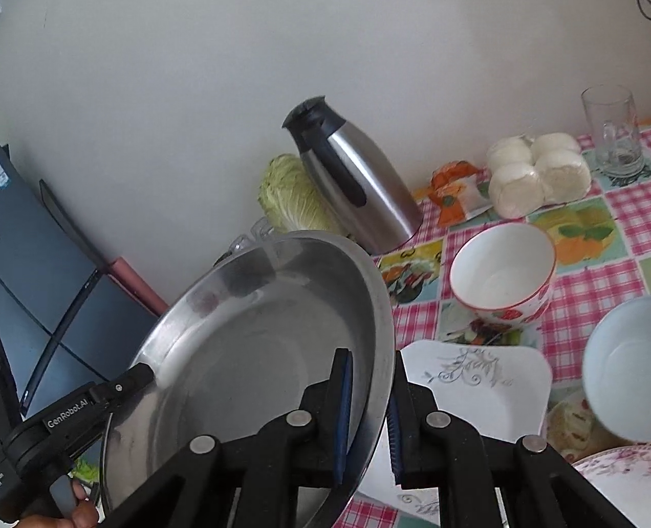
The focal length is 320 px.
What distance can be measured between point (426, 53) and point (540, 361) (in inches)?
19.83

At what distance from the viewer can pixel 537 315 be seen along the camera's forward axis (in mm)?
246

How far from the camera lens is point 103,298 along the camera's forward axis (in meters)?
1.238

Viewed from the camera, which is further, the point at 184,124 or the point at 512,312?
the point at 184,124

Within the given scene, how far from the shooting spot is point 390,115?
21.44 inches

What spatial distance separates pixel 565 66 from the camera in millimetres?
336

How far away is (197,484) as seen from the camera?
0.176ft

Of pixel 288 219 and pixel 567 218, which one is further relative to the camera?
pixel 288 219

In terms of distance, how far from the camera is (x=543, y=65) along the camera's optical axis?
357 millimetres

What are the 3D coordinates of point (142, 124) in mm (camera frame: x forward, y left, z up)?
(746, 549, 407)

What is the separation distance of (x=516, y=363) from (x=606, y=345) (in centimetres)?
8.5

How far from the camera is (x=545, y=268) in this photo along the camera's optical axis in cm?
25.5

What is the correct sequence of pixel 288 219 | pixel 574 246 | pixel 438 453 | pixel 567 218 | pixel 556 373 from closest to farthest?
pixel 438 453 → pixel 556 373 → pixel 574 246 → pixel 567 218 → pixel 288 219

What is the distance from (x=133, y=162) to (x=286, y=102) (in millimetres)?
624

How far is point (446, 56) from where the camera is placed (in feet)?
1.393

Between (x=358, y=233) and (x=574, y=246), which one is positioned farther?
(x=358, y=233)

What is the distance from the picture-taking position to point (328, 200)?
19.92 inches

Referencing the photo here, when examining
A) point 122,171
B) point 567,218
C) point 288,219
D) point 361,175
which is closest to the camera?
point 567,218

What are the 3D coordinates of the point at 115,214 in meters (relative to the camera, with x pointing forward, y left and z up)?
(1.127, 0.912, 0.216)

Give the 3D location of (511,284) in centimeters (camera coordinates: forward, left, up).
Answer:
(30.5, -20.6, -2.2)

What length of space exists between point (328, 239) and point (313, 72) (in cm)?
49.8

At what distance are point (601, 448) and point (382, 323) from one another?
0.729 ft

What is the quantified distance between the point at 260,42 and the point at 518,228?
22.65 inches
